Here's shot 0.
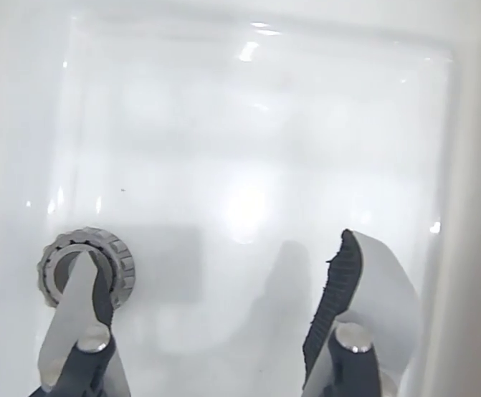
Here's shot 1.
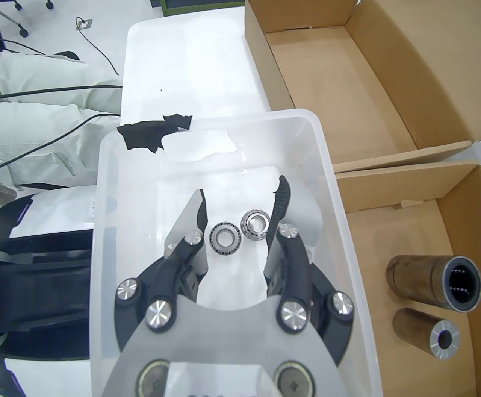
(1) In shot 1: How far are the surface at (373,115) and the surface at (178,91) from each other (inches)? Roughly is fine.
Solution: 12
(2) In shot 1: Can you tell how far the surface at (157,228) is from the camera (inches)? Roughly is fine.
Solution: 9
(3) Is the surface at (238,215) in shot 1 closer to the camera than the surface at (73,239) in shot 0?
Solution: No.
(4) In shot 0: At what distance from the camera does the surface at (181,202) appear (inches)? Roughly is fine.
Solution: 6
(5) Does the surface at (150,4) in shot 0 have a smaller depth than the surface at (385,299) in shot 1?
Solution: Yes.
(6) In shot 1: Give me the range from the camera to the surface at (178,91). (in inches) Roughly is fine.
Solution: 11
